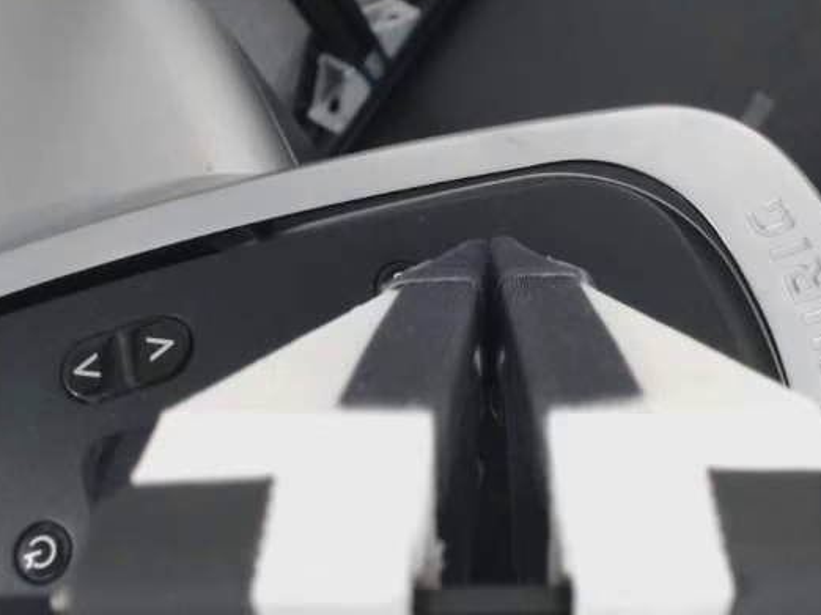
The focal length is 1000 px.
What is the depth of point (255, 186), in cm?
17.4
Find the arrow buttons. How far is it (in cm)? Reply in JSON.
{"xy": [123, 356], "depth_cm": 16.3}
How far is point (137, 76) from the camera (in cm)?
20.4
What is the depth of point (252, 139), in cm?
20.3
